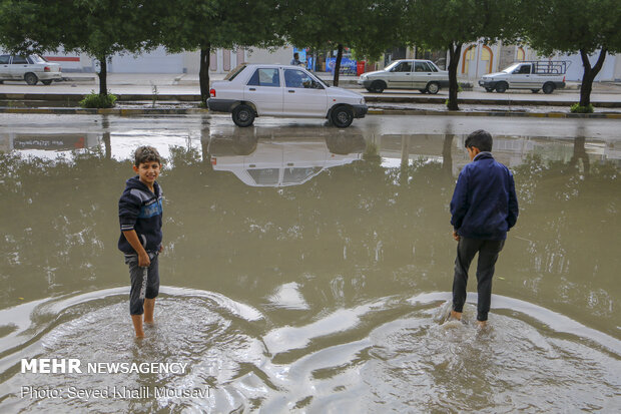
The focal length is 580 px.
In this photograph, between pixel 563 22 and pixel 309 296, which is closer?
pixel 309 296

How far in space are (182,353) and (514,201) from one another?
107 inches

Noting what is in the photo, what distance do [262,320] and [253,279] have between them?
2.83 feet

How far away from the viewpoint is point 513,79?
31250mm

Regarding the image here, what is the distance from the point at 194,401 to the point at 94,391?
64 centimetres

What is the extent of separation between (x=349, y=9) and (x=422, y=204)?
13924mm

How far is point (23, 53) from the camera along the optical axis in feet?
63.1

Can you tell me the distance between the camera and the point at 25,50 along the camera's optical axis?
1909 centimetres

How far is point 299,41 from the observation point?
20.8 m

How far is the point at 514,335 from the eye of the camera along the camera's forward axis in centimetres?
444

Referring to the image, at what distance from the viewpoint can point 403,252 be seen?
630 cm

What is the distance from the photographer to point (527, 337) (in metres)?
4.42

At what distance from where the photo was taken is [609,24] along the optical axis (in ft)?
61.9

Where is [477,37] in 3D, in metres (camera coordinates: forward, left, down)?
(20.73, -6.01, -6.10)

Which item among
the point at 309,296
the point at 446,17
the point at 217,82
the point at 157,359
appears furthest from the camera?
the point at 446,17

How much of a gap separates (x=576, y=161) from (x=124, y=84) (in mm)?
25677

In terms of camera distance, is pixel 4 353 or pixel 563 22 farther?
pixel 563 22

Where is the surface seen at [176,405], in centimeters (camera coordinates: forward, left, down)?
(352, 82, 121)

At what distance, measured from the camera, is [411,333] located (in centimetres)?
446

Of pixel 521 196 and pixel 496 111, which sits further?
pixel 496 111

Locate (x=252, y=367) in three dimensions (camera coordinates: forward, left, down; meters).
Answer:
(3.96, 0.40, 1.10)

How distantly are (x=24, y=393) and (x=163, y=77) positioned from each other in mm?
37502

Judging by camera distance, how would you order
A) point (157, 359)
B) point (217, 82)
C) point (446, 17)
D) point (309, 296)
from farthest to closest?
1. point (446, 17)
2. point (217, 82)
3. point (309, 296)
4. point (157, 359)
